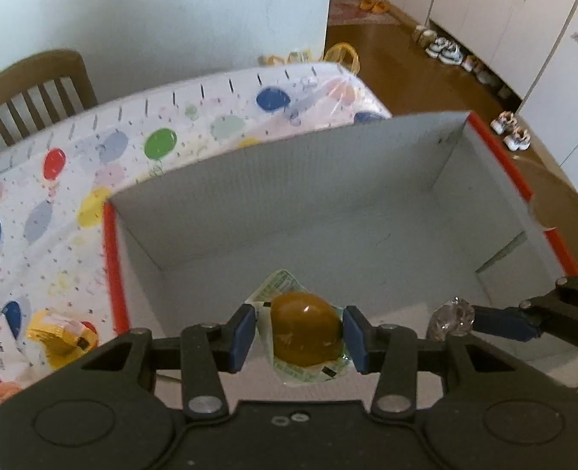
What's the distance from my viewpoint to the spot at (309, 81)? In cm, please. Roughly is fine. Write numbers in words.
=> thirty-seven centimetres
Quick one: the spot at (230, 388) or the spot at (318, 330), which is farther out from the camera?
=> the spot at (230, 388)
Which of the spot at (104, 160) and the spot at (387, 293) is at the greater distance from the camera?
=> the spot at (104, 160)
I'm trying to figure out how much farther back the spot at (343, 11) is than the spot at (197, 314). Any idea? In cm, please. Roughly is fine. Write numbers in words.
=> one hundred seventy-five centimetres
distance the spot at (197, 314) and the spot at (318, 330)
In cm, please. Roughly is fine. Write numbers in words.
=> thirteen centimetres
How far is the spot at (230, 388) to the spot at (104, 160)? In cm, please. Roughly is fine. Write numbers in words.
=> twenty-seven centimetres
